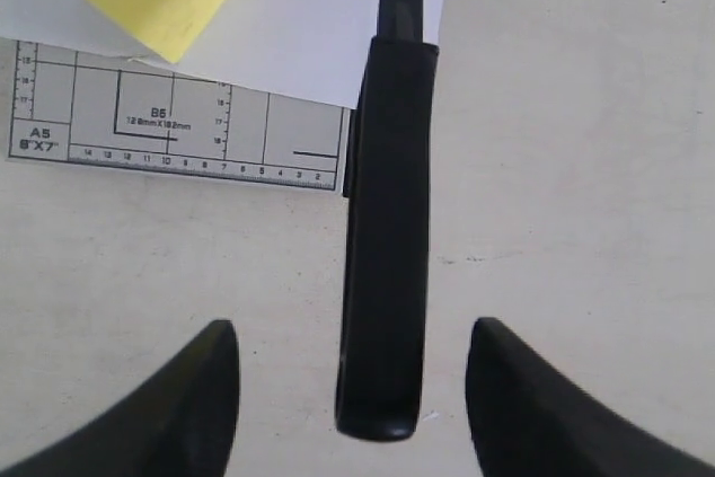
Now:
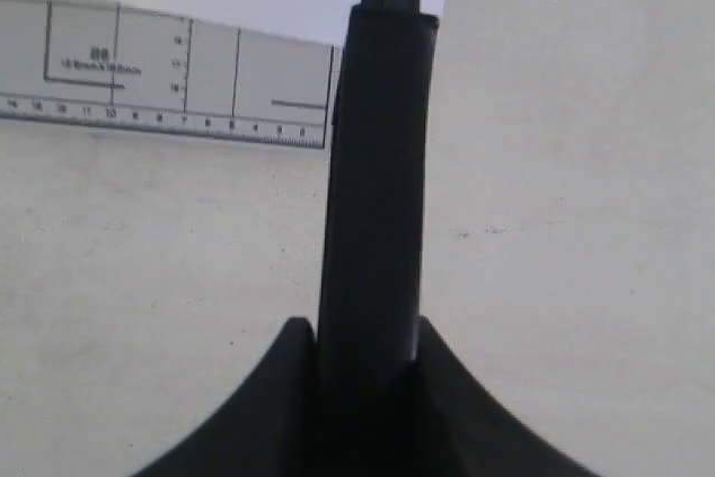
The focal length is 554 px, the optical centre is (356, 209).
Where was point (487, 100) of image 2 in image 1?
[472, 150]
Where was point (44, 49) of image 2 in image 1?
[115, 109]
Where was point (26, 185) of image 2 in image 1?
[90, 217]
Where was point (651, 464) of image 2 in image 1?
hidden
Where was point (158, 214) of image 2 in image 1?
[197, 242]
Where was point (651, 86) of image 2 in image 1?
[609, 139]
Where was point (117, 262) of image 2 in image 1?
[162, 282]
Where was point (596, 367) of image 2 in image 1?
hidden
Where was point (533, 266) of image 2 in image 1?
[513, 290]
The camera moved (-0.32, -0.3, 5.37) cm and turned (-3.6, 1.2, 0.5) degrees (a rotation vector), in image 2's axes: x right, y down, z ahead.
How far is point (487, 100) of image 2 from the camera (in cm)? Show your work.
In image 1: (472, 150)
Lens distortion: small
Corrected for the turn = (472, 150) rotated by (3.6, -1.2, -0.5) degrees = (460, 114)
Parallax in x = 460 - 487 = -27 px
Pixels from centre = 460 - 356 = 104 px
Depth = (focal length * move right - pixels from centre * move ahead) / parallax = (554 * (-0.32) - 104 * 5.37) / (-27) = (-177.28 - 558.48) / (-27) = -735.76 / (-27) = 27.3 cm
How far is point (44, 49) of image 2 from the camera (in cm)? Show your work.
In image 1: (115, 109)
Lens distortion: small
Corrected for the turn = (115, 109) rotated by (3.6, -1.2, -0.5) degrees = (97, 74)
Parallax in x = 97 - 44 = 53 px
Pixels from centre = 97 - 356 = -259 px
Depth = (focal length * move right - pixels from centre * move ahead) / parallax = (554 * (-0.32) - (-259) * 5.37) / 53 = (-177.28 - (-1390.83)) / 53 = 1213.55 / 53 = 22.9 cm
